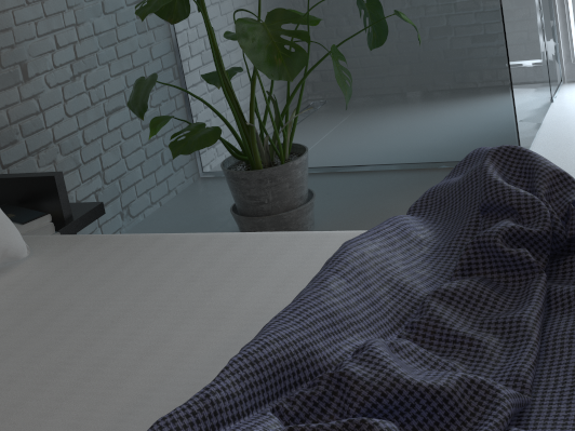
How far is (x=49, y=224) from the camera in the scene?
2796mm

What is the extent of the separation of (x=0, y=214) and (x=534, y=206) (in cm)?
124

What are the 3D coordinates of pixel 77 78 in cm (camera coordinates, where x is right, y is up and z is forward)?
(-75, 49, 342)

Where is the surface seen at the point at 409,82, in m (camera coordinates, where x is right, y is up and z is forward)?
(0.47, 0.51, 3.66)

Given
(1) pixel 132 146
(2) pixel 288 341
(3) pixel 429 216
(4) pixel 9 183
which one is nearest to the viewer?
(2) pixel 288 341

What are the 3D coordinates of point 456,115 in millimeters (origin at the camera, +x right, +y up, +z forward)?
(650, 383, 3636)

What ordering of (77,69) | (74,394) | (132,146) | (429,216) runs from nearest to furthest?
1. (74,394)
2. (429,216)
3. (77,69)
4. (132,146)

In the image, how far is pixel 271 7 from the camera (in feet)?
12.3

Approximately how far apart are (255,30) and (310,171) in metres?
1.33

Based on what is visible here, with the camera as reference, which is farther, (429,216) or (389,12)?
(389,12)

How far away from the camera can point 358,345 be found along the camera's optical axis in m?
1.32

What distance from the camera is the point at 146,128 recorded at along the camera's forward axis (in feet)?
12.5

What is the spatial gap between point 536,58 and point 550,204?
2.59 meters

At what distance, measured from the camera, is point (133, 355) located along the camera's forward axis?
1729 mm

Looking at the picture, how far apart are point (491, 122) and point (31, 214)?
1.73m

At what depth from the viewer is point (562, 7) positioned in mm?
4471

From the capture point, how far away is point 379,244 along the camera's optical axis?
159cm

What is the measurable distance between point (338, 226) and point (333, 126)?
642 millimetres

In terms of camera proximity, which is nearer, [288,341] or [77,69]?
[288,341]

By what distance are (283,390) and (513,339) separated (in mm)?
352

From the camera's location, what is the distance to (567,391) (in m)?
1.25

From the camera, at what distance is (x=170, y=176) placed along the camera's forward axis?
3984 millimetres
